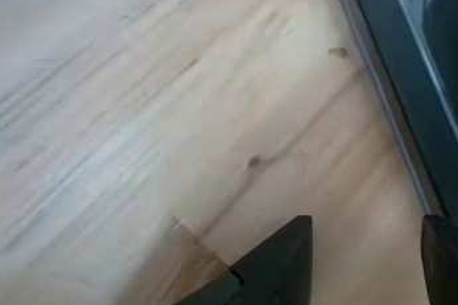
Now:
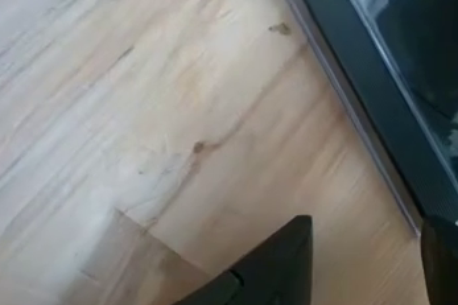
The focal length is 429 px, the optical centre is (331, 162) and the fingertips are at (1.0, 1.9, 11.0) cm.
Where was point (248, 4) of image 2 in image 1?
[311, 25]
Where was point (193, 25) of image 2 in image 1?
[257, 41]
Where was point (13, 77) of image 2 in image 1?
[85, 80]
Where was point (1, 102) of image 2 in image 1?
[72, 103]
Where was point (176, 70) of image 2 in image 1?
[238, 85]
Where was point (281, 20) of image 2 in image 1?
[341, 43]
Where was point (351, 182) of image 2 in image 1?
[396, 208]
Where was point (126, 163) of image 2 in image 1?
[185, 171]
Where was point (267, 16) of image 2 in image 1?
[327, 38]
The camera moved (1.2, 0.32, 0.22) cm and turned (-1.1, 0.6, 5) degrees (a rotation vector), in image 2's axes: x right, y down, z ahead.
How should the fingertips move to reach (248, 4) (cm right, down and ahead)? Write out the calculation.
In image 1: (311, 25)
Lens distortion: small
Corrected for the turn = (311, 25) rotated by (1.1, -0.6, -5) degrees = (294, 18)
Disparity in x = 294 - 248 = 46 px
Pixels from centre = 294 - 331 = -37 px
Depth = (focal length * move right - pixels from centre * move ahead) / disparity = (429 * 1.2 - (-37) * 0.22) / 46 = (514.8 - (-8.14)) / 46 = 522.94 / 46 = 11.4 cm
Right of the camera = (x - centre x) * depth / focal length = (248 - 331) * 11.4 / 429 = -2.2 cm
Down from the camera = (y - centre y) * depth / focal length = (4 - 162) * 11.4 / 429 = -4.2 cm
Offset = (right, down, depth) - fingertips = (-2.2, -4.2, 11.4) - (1.0, 1.9, 11.0) = (-3.2, -6.1, 0.4) cm
Would closing now pinch that exact spot? no
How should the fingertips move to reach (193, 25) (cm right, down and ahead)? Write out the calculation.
In image 1: (257, 41)
Lens distortion: small
Corrected for the turn = (257, 41) rotated by (1.1, -0.6, -5) degrees = (241, 39)
Disparity in x = 241 - 193 = 48 px
Pixels from centre = 241 - 331 = -90 px
Depth = (focal length * move right - pixels from centre * move ahead) / disparity = (429 * 1.2 - (-90) * 0.22) / 48 = (514.8 - (-19.8)) / 48 = 534.6 / 48 = 11.1 cm
Right of the camera = (x - centre x) * depth / focal length = (193 - 331) * 11.1 / 429 = -3.6 cm
Down from the camera = (y - centre y) * depth / focal length = (25 - 162) * 11.1 / 429 = -3.5 cm
Offset = (right, down, depth) - fingertips = (-3.6, -3.5, 11.1) - (1.0, 1.9, 11.0) = (-4.6, -5.4, 0.1) cm
Would closing now pinch that exact spot? no
